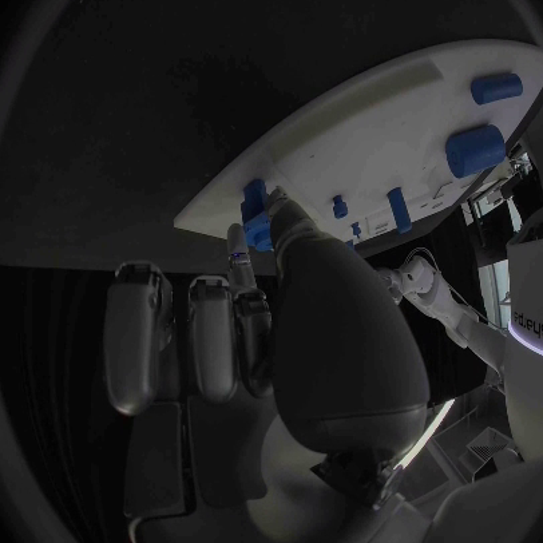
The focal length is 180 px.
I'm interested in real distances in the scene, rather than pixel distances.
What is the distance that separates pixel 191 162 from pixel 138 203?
0.06 meters

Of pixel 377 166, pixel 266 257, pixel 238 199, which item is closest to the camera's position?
pixel 377 166

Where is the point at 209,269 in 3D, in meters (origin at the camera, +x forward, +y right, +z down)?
(0.339, -0.121, -0.003)

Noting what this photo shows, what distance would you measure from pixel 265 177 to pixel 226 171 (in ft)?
0.10

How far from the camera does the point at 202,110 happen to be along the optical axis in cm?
7.9

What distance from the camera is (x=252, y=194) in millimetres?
132

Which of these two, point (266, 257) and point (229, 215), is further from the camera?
point (266, 257)

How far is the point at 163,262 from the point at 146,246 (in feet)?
0.20

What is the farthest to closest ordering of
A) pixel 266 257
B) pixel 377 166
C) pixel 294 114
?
pixel 266 257
pixel 377 166
pixel 294 114

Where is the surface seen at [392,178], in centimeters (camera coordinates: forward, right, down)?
(13.6, 11.3, -7.0)

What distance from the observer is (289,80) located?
0.07m

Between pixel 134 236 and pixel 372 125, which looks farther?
pixel 134 236

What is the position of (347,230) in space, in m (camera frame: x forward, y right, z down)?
(0.302, 0.135, -0.059)

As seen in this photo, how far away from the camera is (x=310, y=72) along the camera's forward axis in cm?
7.0

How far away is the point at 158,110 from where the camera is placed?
6.9cm

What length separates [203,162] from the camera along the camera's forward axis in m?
0.11

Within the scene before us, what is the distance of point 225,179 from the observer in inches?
4.95

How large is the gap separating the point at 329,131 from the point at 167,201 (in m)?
0.13

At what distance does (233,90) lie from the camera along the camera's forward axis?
0.07m

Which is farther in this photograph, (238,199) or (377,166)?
(238,199)

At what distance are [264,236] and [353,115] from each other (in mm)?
130

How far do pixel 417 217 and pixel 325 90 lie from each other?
35.1 cm

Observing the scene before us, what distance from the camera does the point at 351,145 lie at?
0.312 feet
